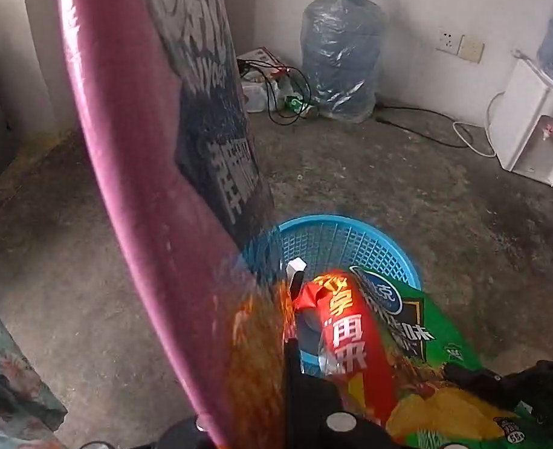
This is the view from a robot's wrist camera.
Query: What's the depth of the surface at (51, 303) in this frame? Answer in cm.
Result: 67.1 centimeters
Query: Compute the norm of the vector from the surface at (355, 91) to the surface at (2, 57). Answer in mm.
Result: 1132 millimeters
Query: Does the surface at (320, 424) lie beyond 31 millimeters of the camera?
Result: yes
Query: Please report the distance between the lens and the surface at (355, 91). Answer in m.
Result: 1.134 meters
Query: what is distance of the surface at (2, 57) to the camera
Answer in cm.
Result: 82.5 centimeters
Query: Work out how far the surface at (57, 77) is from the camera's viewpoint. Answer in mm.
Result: 959 millimeters
